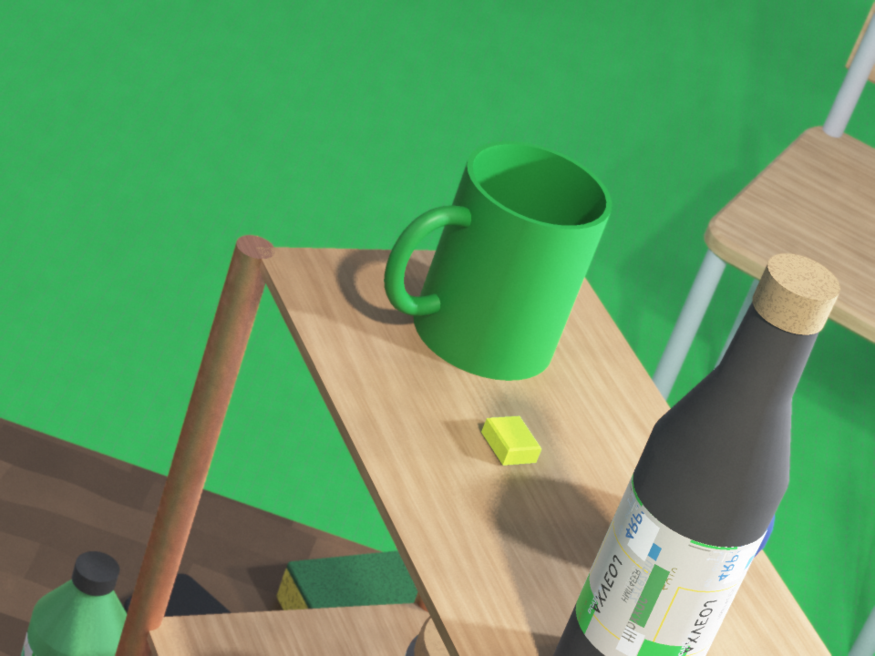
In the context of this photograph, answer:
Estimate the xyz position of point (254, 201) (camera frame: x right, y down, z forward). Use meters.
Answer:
(-0.271, -0.187, 3.499)

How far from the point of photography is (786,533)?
3220 mm

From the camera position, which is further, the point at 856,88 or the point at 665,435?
the point at 856,88

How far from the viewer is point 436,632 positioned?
51.30 inches

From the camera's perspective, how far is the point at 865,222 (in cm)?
301.1

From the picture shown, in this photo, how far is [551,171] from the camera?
48.18 inches

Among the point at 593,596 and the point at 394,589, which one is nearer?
the point at 593,596

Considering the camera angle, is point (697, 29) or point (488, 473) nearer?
point (488, 473)

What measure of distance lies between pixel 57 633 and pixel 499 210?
22.60 inches

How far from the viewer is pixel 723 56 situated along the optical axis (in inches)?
171.08

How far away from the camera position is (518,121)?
12.880 feet

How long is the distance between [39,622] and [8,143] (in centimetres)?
193.2

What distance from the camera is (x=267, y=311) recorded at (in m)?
3.286

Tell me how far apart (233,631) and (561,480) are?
0.328m

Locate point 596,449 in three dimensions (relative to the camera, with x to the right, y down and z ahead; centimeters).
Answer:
(8.0, 6.1, 118.9)

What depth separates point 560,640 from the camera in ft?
3.410

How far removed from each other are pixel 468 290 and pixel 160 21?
2743 millimetres

